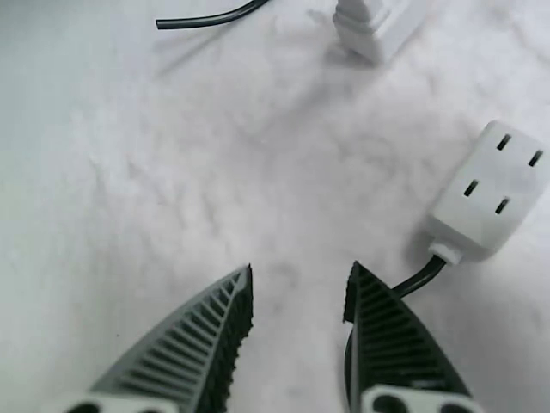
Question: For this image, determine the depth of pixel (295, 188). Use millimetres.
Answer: The depth is 178 mm.

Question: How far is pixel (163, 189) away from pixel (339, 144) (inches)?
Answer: About 4 in.

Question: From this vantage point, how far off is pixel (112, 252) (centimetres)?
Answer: 19 cm.

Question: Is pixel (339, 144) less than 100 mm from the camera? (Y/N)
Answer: N.

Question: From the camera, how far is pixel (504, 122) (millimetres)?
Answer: I'd say 163 mm.

